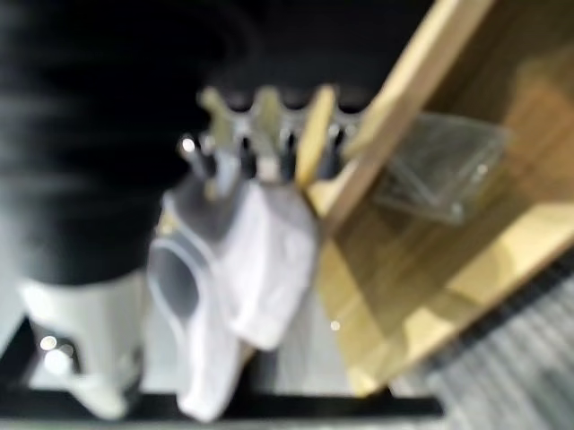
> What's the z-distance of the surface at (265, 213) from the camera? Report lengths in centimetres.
It's about 14.9 cm away.
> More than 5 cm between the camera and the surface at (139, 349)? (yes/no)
Yes
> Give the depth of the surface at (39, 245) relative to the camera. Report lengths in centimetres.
I'd estimate 6.6 cm.
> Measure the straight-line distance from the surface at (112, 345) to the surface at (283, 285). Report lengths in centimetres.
It comes to 8.1 cm.
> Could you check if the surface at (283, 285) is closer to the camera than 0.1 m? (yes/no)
No
